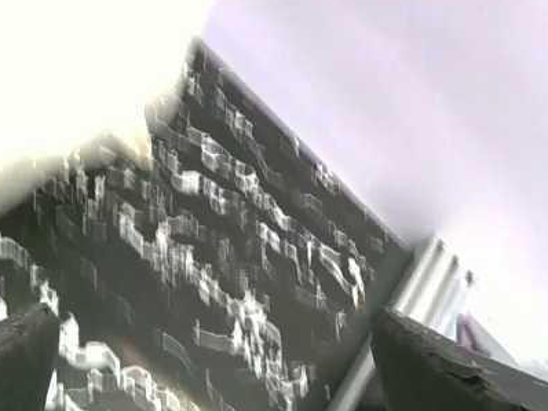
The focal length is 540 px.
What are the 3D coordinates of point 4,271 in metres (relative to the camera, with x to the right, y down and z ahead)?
(-0.223, 0.054, 0.422)

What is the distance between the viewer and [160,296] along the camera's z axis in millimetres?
489

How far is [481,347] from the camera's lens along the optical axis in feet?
2.284

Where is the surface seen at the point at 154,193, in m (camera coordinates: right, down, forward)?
(-0.122, -0.012, 0.544)

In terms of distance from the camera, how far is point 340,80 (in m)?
0.702

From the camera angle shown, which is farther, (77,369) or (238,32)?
(238,32)

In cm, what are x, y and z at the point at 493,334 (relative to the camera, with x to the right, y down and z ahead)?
(28.9, 17.2, 72.2)

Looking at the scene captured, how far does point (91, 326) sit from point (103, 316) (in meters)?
0.014

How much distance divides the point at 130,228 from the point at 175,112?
0.558 ft

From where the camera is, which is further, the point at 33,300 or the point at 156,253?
the point at 156,253

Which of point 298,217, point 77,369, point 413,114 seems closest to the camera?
point 77,369

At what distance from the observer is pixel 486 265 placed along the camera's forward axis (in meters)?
0.745

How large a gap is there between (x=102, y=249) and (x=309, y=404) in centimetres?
25.1

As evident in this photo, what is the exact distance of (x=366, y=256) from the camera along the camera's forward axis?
669 millimetres

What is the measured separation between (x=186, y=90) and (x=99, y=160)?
6.40 inches

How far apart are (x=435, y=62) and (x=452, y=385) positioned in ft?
1.940

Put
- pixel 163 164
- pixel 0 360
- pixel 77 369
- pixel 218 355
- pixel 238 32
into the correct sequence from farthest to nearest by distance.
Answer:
pixel 238 32
pixel 163 164
pixel 218 355
pixel 77 369
pixel 0 360

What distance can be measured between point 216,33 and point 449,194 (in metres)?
0.368

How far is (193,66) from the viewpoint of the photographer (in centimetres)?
66.9

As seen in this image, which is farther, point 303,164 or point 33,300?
point 303,164

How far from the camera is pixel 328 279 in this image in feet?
2.016

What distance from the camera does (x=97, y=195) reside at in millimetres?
505

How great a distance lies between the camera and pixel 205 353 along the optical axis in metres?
0.485
